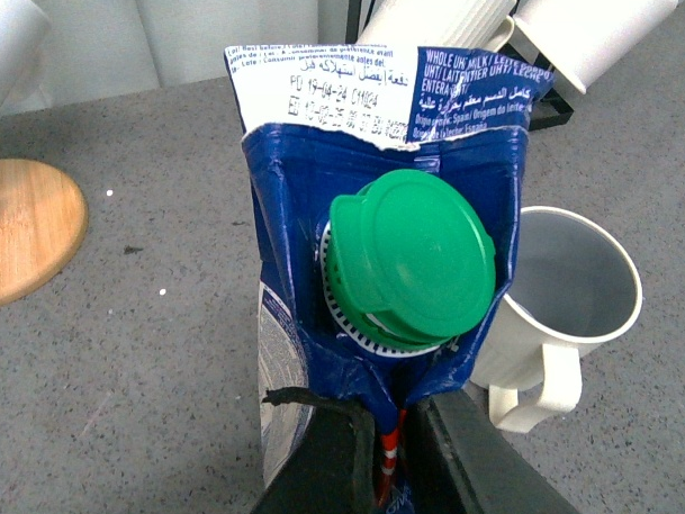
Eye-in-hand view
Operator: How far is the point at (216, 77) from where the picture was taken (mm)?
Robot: 453
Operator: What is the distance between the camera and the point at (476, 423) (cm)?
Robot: 7
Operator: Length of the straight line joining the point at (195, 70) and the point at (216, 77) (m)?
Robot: 0.02
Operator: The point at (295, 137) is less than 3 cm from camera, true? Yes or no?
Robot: No.
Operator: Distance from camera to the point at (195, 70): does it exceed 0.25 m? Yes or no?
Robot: Yes.
